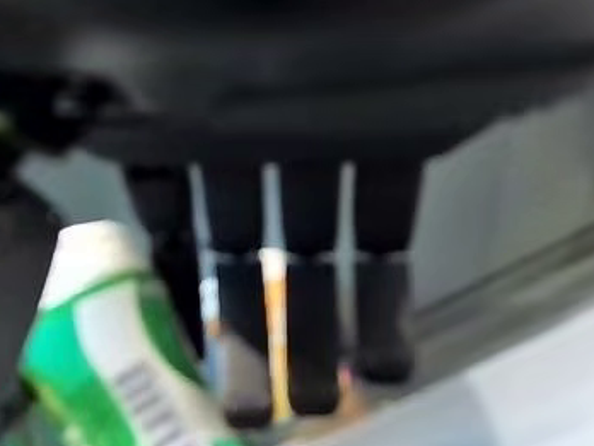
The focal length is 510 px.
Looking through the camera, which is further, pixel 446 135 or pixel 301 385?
pixel 301 385

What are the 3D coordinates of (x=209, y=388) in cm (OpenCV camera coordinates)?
(-2.2, 4.1, 12.5)

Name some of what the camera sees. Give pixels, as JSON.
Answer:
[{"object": "jar", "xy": [125, 373]}]

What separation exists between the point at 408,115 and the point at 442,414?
0.055m

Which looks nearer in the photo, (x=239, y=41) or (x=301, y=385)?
(x=239, y=41)

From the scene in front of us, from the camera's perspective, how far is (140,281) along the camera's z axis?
0.415 feet

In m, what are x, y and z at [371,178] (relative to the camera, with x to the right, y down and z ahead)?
(0.015, -0.009, 0.108)

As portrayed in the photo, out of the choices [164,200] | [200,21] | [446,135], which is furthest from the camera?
[164,200]

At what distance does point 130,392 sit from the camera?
0.118 meters

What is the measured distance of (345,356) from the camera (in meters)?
0.129

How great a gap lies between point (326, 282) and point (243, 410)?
37 millimetres

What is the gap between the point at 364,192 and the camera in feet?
0.364

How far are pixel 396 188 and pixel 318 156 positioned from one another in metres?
0.036

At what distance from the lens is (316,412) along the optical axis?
12.0 cm

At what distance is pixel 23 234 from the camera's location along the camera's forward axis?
66 millimetres

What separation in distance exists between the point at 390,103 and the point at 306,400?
0.260 ft

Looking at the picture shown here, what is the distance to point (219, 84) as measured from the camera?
0.058 m

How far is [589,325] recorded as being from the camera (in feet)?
0.300
